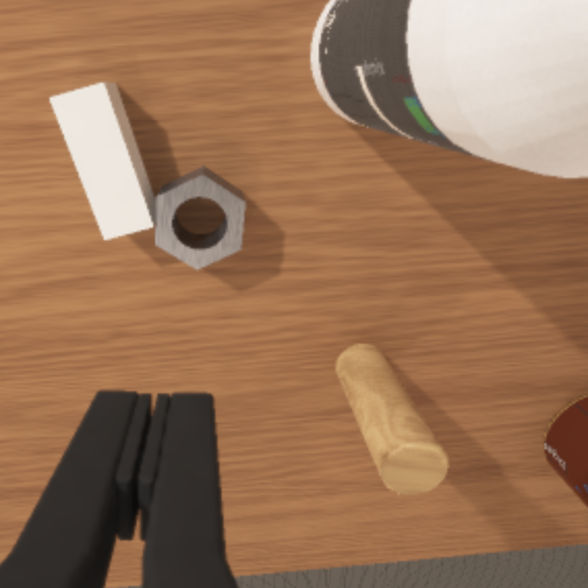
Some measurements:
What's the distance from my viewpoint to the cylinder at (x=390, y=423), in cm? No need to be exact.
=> roughly 20cm
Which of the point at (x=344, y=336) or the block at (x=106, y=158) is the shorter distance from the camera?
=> the block at (x=106, y=158)
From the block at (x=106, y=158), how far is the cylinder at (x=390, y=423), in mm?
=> roughly 163mm
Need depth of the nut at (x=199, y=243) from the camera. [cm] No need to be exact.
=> roughly 19cm
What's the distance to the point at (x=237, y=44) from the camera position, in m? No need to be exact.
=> roughly 0.16m
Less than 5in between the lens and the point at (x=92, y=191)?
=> no
